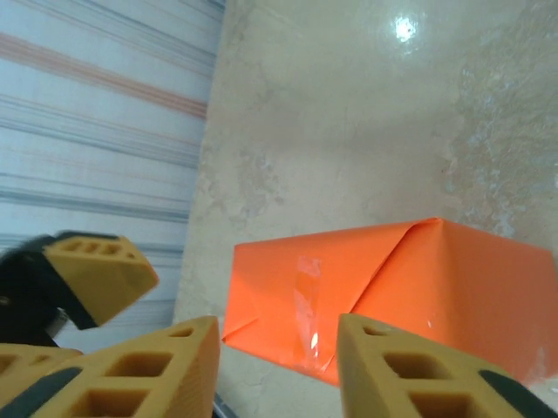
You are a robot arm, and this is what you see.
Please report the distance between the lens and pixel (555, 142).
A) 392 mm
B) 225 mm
B
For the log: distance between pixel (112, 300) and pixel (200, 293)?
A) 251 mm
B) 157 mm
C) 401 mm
C
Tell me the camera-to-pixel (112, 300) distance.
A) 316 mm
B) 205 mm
B
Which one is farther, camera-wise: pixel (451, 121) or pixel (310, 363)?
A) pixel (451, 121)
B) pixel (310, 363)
A
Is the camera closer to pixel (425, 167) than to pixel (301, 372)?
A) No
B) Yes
A
